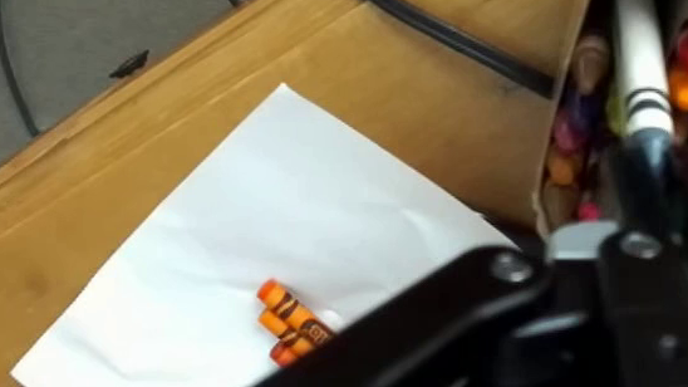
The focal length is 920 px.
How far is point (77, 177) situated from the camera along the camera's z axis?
0.366 m

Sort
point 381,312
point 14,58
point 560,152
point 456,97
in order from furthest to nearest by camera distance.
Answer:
point 14,58 → point 456,97 → point 560,152 → point 381,312

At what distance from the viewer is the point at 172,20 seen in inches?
46.90

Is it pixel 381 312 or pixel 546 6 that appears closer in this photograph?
pixel 381 312

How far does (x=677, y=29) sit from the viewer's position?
178 millimetres

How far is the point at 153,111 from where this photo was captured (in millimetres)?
347

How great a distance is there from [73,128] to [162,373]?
0.109 m

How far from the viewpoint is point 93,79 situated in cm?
126.7

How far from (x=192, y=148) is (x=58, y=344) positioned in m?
0.113

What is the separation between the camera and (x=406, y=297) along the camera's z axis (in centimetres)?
11.6

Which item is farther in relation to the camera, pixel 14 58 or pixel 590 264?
pixel 14 58

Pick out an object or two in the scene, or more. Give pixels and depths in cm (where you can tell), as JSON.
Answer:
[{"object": "white crayon", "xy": [642, 43], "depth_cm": 17.8}, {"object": "cable", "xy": [430, 25]}]

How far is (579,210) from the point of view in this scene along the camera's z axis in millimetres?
205

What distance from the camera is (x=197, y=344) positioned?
1.252 feet

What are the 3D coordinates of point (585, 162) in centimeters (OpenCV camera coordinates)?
(5.5, -0.7, 20.5)

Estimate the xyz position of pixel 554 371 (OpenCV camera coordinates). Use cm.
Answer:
(2.8, 2.4, 12.2)

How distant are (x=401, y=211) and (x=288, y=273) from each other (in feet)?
0.209
